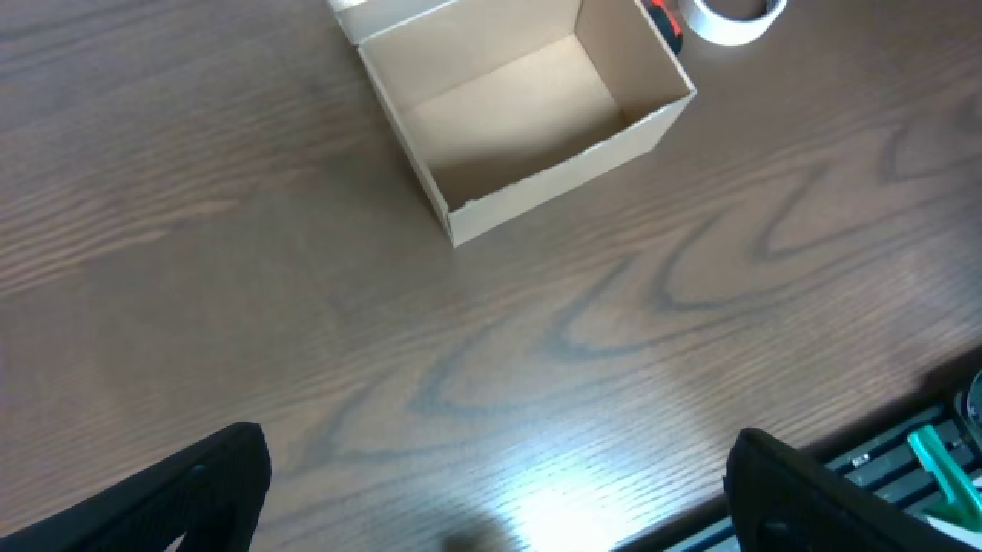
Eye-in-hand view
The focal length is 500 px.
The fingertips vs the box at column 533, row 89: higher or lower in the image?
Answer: The fingertips are lower in the image.
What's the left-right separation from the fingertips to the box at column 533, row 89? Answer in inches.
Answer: 1.3 in right, roughly.
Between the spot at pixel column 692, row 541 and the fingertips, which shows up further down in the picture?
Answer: The spot at pixel column 692, row 541 is further down in the picture.
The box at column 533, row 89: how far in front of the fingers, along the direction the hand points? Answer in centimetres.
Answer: Approximately 39.7 cm.
